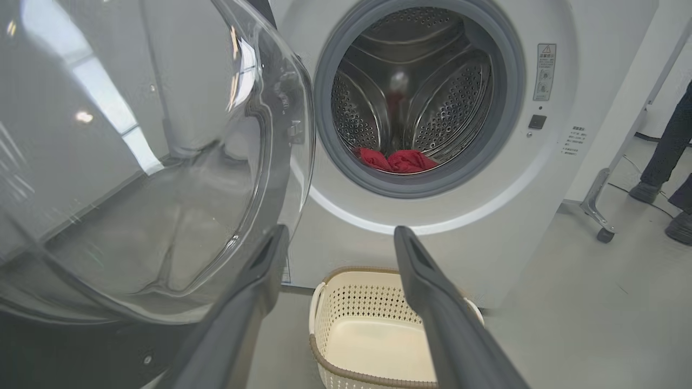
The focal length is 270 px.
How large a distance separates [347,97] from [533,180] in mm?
488

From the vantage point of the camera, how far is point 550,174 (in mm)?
415

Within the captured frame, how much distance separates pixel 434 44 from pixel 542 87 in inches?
12.04

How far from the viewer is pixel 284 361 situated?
486 millimetres

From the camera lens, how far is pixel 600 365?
51.5cm

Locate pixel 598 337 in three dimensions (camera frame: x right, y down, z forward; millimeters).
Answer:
(573, 337, 575)

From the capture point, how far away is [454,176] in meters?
0.45

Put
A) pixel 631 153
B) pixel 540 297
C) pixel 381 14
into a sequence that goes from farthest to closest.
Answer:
pixel 631 153, pixel 540 297, pixel 381 14

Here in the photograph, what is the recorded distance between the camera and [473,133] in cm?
45.4

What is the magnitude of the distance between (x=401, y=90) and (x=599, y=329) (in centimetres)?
75.7

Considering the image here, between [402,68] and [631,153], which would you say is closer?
[402,68]

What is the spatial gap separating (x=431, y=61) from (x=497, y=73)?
28.8 cm

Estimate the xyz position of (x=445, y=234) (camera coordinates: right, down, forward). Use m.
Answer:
(0.184, 0.084, 0.492)

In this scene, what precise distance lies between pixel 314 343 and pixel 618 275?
0.95 meters

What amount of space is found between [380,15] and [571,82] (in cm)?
27.8

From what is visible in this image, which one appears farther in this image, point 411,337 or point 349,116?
point 349,116

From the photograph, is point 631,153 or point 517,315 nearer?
point 517,315

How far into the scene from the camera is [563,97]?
36.8 centimetres

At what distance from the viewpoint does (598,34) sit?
1.043 feet

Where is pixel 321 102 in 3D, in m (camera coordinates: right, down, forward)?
(-0.039, -0.136, 0.415)

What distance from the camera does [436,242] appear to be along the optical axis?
1.645ft

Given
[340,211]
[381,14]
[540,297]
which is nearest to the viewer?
[381,14]

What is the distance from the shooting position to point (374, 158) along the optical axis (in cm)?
52.9
